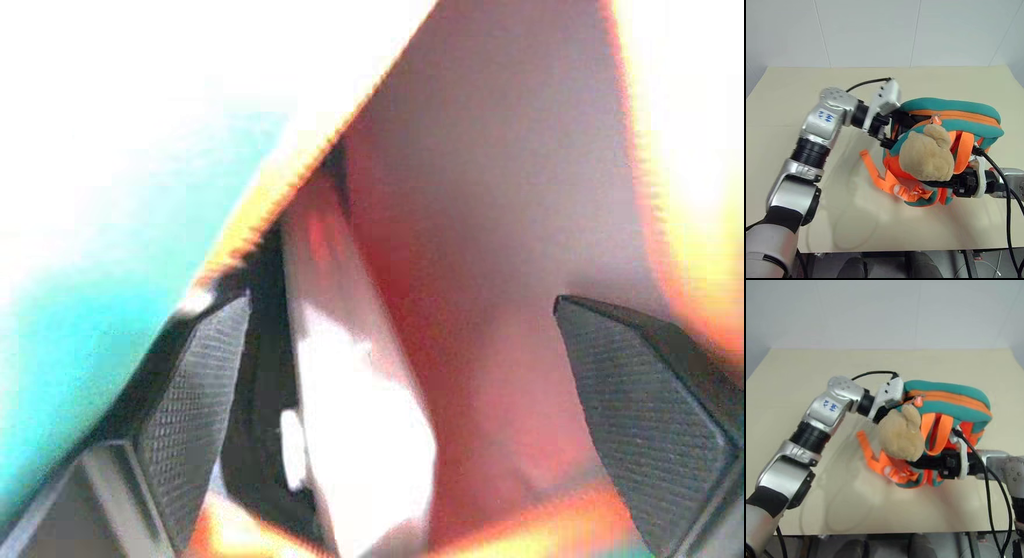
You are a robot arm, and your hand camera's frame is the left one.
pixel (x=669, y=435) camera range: 6.7 centimetres.
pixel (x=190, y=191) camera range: 6.4 centimetres.
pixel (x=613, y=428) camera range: 8.2 centimetres.
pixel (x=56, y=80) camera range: 5.9 centimetres.
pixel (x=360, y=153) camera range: 14.2 centimetres.
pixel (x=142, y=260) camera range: 6.4 centimetres.
